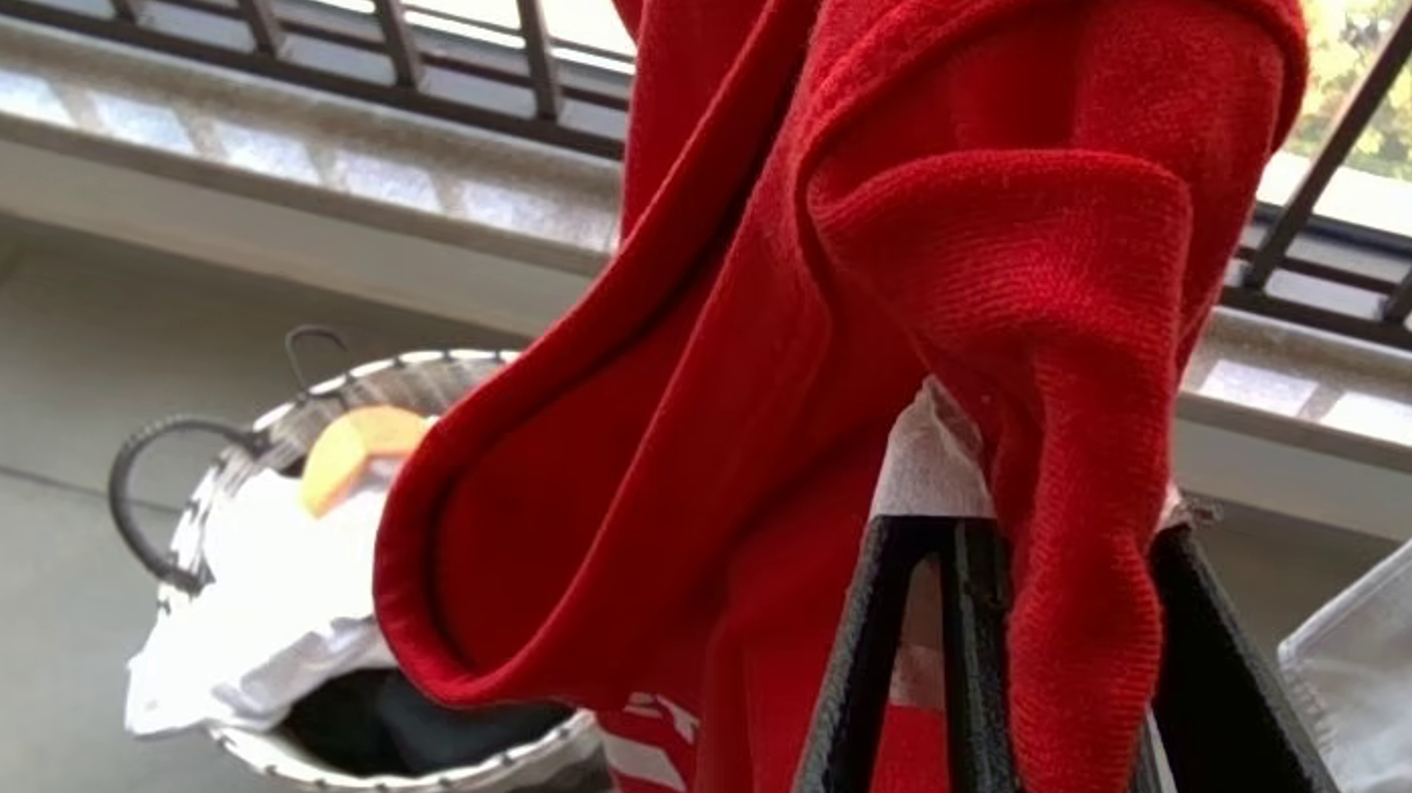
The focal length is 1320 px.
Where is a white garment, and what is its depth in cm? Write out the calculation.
Pixel: (276, 630)
Endpoints: (259, 476), (259, 729)
Apparent size = 729 − 476 = 253 px
True size ≈ 19.3 cm
Distance = focal length × true size / apparent size = 1320 × 19.3 / 253 = 100.7 cm
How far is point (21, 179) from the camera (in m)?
1.253
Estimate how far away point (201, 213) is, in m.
1.237
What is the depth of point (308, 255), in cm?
122.4
